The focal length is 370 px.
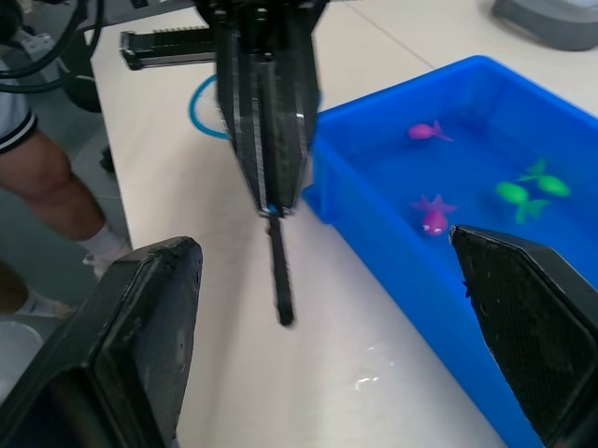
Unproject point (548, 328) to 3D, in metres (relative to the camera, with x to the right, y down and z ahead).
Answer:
(0.043, 0.019, 0.063)

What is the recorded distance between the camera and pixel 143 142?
38.7 centimetres

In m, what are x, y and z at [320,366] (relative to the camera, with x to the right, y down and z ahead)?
(0.015, 0.098, 0.243)

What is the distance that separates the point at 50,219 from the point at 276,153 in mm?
948

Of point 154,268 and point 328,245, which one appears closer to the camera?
point 154,268

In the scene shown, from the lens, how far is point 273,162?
0.11 meters

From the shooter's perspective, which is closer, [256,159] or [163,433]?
[163,433]

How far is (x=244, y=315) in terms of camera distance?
26.6cm

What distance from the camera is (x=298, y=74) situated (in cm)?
12.2

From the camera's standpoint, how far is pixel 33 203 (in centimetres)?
81.3

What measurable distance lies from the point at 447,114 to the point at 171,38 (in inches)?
10.74

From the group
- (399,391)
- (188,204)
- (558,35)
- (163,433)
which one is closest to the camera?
(163,433)

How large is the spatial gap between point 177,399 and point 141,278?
2.6 centimetres

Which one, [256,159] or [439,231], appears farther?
[439,231]

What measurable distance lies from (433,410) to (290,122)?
204mm

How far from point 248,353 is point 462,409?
0.461ft

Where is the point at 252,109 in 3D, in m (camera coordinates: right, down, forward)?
(-0.014, -0.034, 0.114)

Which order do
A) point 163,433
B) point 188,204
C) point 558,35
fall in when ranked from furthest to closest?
point 558,35 > point 188,204 > point 163,433

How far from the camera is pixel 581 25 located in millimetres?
462

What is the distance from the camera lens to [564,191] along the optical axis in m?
0.29

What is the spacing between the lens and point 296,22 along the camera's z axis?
0.13 meters

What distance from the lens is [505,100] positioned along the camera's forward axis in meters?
0.33

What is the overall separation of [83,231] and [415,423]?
93.8cm
